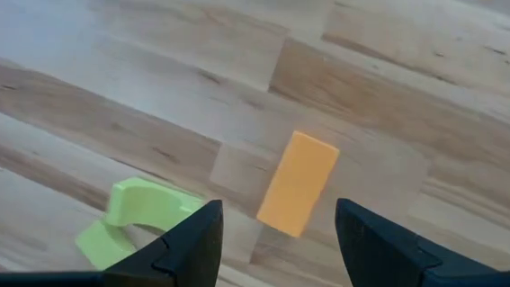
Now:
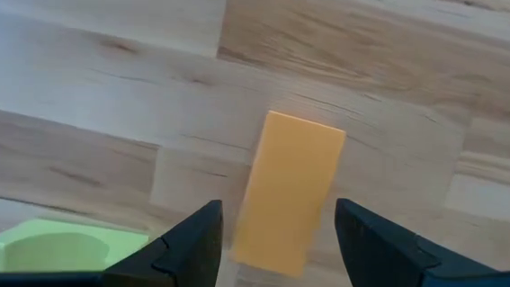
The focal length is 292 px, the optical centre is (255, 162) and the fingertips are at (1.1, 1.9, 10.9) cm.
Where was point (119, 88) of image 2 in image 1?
[204, 103]
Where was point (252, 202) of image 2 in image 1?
[275, 188]
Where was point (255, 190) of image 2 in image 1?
[278, 181]
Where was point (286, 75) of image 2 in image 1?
[311, 109]
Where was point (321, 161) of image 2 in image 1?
[321, 167]
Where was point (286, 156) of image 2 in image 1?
[301, 160]
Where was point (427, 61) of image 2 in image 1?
[409, 113]
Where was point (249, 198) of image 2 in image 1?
[273, 185]
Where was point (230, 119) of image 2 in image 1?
[270, 132]
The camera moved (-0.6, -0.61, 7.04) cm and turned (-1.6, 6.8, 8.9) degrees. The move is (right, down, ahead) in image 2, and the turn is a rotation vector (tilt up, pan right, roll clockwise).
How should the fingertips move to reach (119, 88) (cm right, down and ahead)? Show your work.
Match in image 1: (204, 103)
Lens distortion: small
Corrected for the turn = (204, 103) rotated by (1.6, -6.8, -8.9) degrees = (157, 104)
Parallax in x = 157 − 119 = 38 px
Pixels from centre = 157 − 255 = -98 px
Depth = (focal length × move right − pixels from centre × move ahead) / parallax = (292 × (-0.6) − (-98) × 7.04) / 38 = (-175.2 − (-689.92)) / 38 = 514.72 / 38 = 13.5 cm
Right of the camera = (x − centre x) × depth / focal length = (119 − 255) × 13.5 / 292 = -6.3 cm
Down from the camera = (y − centre y) × depth / focal length = (88 − 162) × 13.5 / 292 = -3.4 cm
From the fingertips = (right, down, depth) − fingertips = (-6.3, -3.4, 13.5) − (1.1, 1.9, 10.9) = (-7.4, -5.3, 2.6) cm
Is that point where the fingertips would close? no
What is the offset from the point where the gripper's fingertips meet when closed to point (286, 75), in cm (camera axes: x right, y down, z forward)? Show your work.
Match in image 1: (311, 109)
Lens distortion: small
Corrected for the turn = (311, 109) rotated by (1.6, -6.8, -8.9) degrees = (267, 96)
Parallax in y = 96 − 75 = 21 px
Pixels from centre = 96 − 162 = -66 px
Depth = (focal length × move down − pixels from centre × move ahead) / parallax = (292 × (-0.61) − (-66) × 7.04) / 21 = (-178.12 − (-464.64)) / 21 = 286.52 / 21 = 13.6 cm
Right of the camera = (x − centre x) × depth / focal length = (286 − 255) × 13.6 / 292 = 1.4 cm
Down from the camera = (y − centre y) × depth / focal length = (75 − 162) × 13.6 / 292 = -4.1 cm
From the fingertips = (right, down, depth) − fingertips = (1.4, -4.1, 13.6) − (1.1, 1.9, 10.9) = (0.3, -6.0, 2.7) cm
Is that point where the fingertips would close? no
